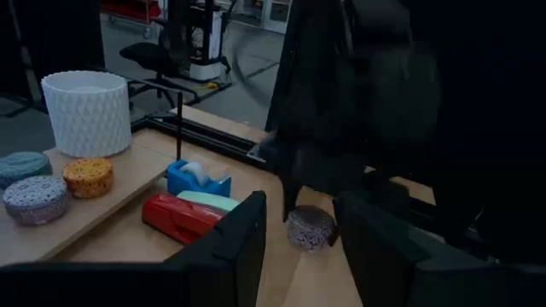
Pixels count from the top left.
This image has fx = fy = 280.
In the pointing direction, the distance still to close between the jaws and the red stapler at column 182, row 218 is 0.247 meters.
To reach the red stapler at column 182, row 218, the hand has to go left.
